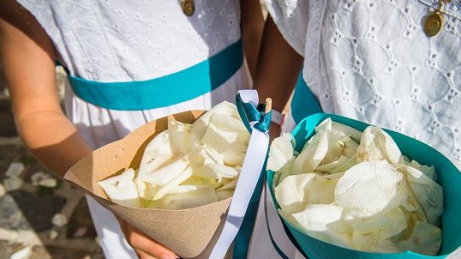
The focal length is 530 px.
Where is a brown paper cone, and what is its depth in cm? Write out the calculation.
Pixel: (151, 222)
Edges: (99, 148), (211, 248)
Size in pixels = sqrt((211 - 99)^2 + (248 - 148)^2) = 150 px
True size ≈ 14.5 cm
Depth = focal length * true size / size in pixels = 530 * 14.5 / 150 = 51.2 cm
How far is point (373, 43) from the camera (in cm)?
50.0
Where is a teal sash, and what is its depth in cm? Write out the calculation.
Pixel: (162, 84)
Edges: (83, 99), (241, 65)
Size in pixels = sqrt((241 - 83)^2 + (99 - 65)^2) = 162 px
True size ≈ 21.2 cm
Depth = focal length * true size / size in pixels = 530 * 21.2 / 162 = 69.4 cm
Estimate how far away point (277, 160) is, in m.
0.462
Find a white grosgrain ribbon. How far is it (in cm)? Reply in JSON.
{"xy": [237, 200], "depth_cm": 47.8}
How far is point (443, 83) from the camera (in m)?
0.482
